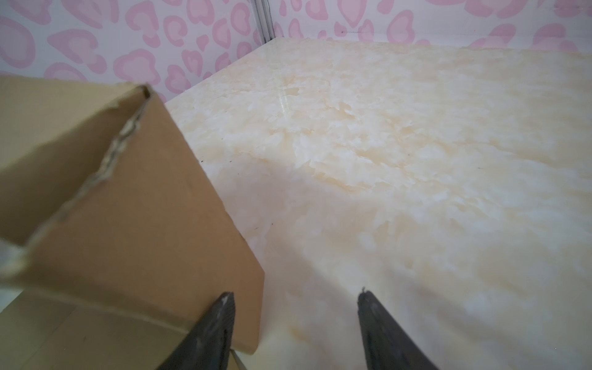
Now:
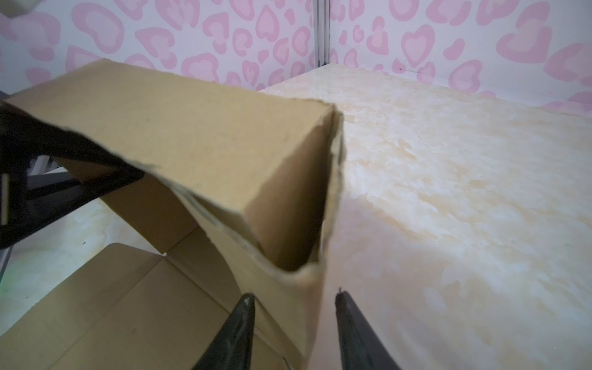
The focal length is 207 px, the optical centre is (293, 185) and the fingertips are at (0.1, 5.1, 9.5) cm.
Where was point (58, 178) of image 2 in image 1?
out of view
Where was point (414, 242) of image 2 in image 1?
[351, 196]
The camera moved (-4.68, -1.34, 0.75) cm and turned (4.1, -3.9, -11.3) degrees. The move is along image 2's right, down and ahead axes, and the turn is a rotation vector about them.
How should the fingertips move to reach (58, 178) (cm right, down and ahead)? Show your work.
Same point in image 1: out of view, so can't triangulate
Depth: about 13.5 cm
Right of the camera = (x - centre x) * depth / focal length = (58 - 293) * 13.5 / 207 = -15.3 cm
Down from the camera = (y - centre y) * depth / focal length = (178 - 185) * 13.5 / 207 = -0.5 cm
From the fingertips = (right, down, depth) - fingertips = (-15.3, -0.5, 13.5) - (0.1, 5.1, 9.5) = (-15.4, -5.6, 4.0) cm
Is that point where the fingertips would close? no
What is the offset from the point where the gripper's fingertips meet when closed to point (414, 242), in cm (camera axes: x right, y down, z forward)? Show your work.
Same point in image 1: (351, 196)
Lens distortion: small
Corrected for the turn = (351, 196) rotated by (-4.1, 3.9, 11.3) degrees = (362, 224)
Shift in x = 362 - 414 = -52 px
Pixels from centre = 362 - 293 = 69 px
Depth = (focal length * move right - pixels from centre * move ahead) / shift = (207 * (-4.68) - 69 * 0.75) / (-52) = (-968.76 - 51.75) / (-52) = -1020.51 / (-52) = 19.6 cm
Right of the camera: about 11.4 cm
Down from the camera: about 5.0 cm
From the fingertips = (right, down, depth) - fingertips = (11.4, 5.0, 19.6) - (0.1, 5.1, 9.5) = (11.3, -0.1, 10.1) cm
Is that point where the fingertips would close? no
